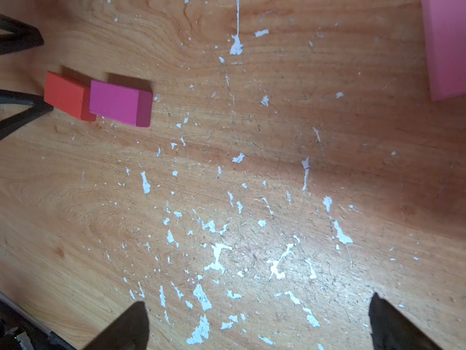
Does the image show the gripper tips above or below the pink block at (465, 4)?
The gripper tips appear below the pink block at (465, 4) in the image.
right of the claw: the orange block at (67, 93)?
No.
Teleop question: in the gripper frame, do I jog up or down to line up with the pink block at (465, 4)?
In the end effector's frame, pointing straight at the pink block at (465, 4) requires the gripper to move up.
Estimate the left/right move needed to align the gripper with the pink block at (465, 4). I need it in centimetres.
9.7 centimetres right to line up with the pink block at (465, 4).
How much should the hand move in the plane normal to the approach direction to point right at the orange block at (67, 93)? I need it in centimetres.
Aligning the claw with the orange block at (67, 93) in gripper coordinates takes 19.5 centimetres left and 5.7 centimetres up.
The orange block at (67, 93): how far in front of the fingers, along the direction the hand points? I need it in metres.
0.180 metres ahead.
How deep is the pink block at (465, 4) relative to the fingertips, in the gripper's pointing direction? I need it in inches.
2.9 inches.
